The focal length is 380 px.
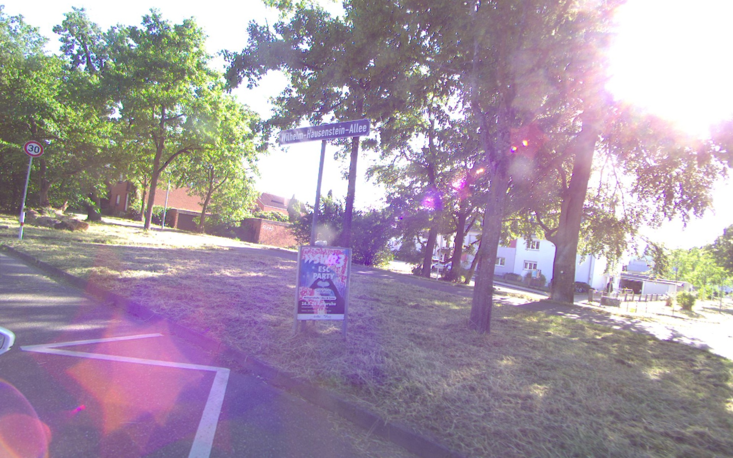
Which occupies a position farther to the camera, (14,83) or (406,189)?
(406,189)

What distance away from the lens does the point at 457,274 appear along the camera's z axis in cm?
2448

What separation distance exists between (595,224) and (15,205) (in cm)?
3208

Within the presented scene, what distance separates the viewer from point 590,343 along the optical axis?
731cm

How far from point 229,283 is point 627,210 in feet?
60.4

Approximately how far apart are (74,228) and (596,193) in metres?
24.7

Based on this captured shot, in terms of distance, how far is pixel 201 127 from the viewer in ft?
56.8

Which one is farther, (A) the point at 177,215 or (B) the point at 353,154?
(A) the point at 177,215

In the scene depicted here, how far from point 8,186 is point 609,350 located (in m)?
29.7

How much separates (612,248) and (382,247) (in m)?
14.5

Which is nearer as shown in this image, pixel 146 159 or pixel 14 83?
pixel 14 83

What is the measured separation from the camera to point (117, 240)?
49.7ft

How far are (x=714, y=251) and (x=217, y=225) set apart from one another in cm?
6939

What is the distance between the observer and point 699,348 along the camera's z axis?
8.41 m

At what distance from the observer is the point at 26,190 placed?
2318cm

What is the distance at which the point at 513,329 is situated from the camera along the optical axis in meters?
7.22

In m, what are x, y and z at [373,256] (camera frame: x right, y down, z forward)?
(0.43, 1.21, 27.48)

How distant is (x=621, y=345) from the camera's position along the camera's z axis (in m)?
7.25

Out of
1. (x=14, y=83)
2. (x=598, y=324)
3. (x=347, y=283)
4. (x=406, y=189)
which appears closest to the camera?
(x=347, y=283)

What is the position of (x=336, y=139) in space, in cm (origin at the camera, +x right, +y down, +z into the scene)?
(-39, -117, 457)

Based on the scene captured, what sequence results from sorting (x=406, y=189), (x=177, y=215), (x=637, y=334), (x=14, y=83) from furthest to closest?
(x=177, y=215)
(x=406, y=189)
(x=14, y=83)
(x=637, y=334)

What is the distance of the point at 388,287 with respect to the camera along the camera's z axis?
11499 mm

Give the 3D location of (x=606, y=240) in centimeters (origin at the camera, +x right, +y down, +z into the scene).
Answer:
(1208, 5, 1908)
